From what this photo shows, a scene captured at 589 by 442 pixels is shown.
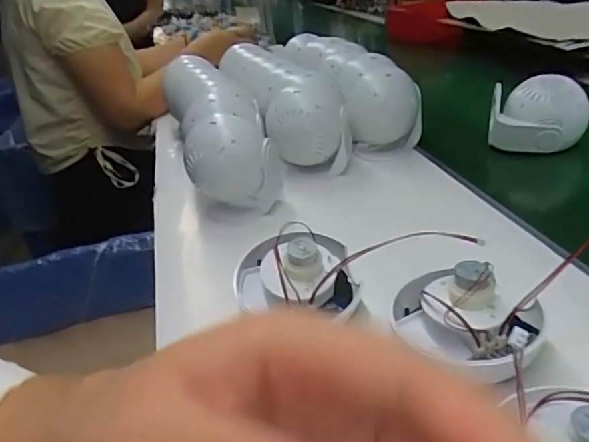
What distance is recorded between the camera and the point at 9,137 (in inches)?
66.40

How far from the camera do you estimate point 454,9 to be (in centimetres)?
132.6

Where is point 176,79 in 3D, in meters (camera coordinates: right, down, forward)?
(-0.210, -0.251, 0.939)

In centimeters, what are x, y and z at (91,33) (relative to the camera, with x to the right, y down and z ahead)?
(-37.5, -34.6, 98.2)

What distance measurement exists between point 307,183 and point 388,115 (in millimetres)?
153

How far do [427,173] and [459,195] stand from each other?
0.297ft

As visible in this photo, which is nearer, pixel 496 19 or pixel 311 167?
pixel 311 167

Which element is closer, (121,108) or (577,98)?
(577,98)

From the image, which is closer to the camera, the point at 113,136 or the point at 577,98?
the point at 577,98

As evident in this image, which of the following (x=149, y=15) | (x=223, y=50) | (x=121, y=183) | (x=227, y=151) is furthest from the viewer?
(x=149, y=15)

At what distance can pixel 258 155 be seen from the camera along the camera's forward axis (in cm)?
61.2

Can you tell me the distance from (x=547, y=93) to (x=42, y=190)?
1.70 m

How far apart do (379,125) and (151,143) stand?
630 millimetres

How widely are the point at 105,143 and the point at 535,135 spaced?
0.86m

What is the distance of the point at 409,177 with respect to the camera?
689mm

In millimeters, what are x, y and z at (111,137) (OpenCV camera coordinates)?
(-398, -180, 1147)

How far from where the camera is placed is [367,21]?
2.25 meters

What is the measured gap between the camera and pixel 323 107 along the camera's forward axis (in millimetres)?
687

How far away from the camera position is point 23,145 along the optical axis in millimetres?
1664

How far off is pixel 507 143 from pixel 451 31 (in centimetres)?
67.5

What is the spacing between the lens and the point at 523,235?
1.791 feet

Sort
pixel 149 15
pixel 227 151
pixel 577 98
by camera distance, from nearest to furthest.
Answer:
pixel 227 151, pixel 577 98, pixel 149 15

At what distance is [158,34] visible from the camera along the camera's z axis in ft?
7.20
